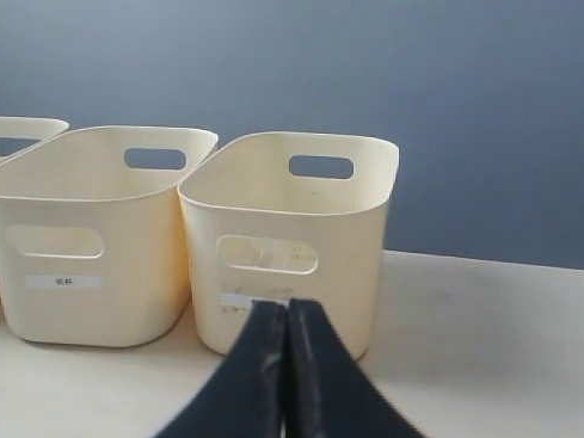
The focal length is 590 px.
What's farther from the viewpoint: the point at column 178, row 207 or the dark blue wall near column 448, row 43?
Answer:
Of the point at column 178, row 207 and the dark blue wall near column 448, row 43, the more remote from the camera is the dark blue wall near column 448, row 43.
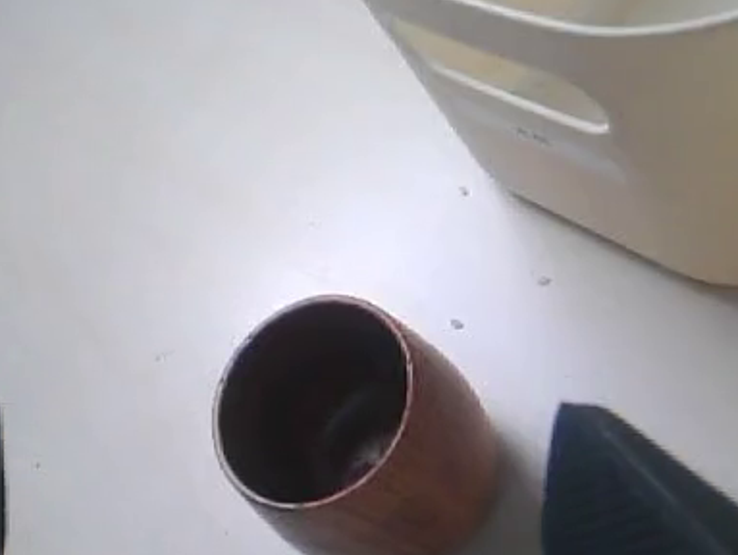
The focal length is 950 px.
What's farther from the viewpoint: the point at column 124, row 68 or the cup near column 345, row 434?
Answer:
Of the point at column 124, row 68 and the cup near column 345, row 434, the more remote from the camera is the point at column 124, row 68.
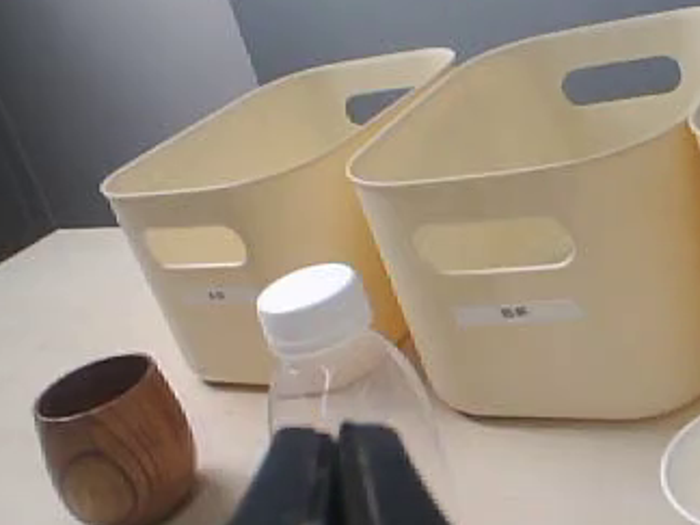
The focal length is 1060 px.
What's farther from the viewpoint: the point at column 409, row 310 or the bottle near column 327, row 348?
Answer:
Of the point at column 409, row 310 and the bottle near column 327, row 348, the more remote from the camera is the point at column 409, row 310.
